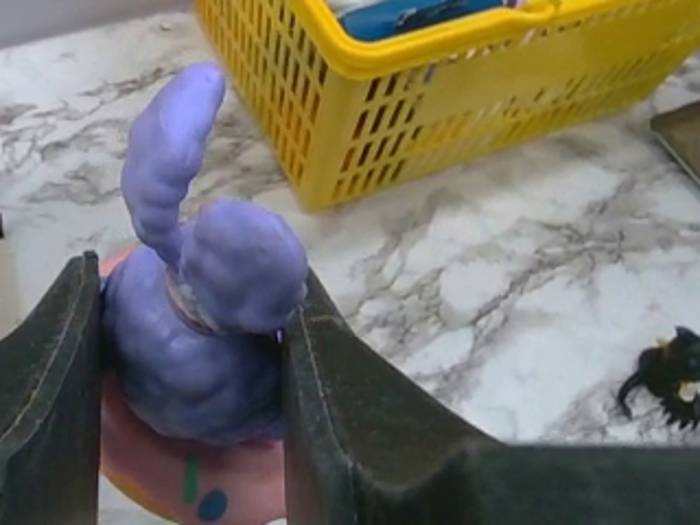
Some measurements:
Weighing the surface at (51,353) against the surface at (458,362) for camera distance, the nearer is the surface at (51,353).
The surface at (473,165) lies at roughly 80 centimetres from the camera.
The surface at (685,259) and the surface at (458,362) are 25 centimetres apart.
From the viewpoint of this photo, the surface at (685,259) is 80 centimetres away.
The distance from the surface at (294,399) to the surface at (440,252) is 66 centimetres.
